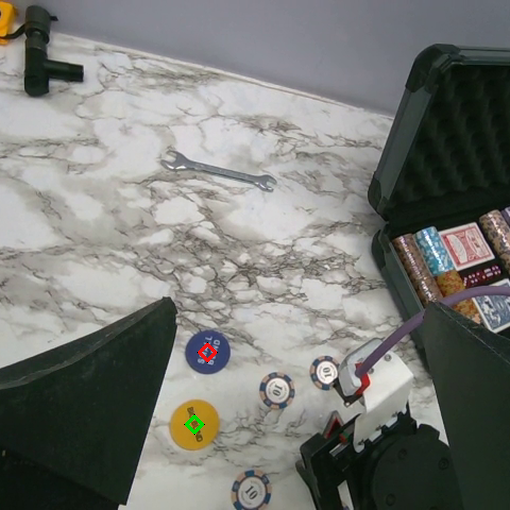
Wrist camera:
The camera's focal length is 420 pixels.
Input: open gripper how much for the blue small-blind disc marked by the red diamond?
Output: approx. 47 millimeters
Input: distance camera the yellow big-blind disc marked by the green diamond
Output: approx. 416 millimeters
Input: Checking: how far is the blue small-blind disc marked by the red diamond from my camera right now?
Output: approx. 450 millimeters
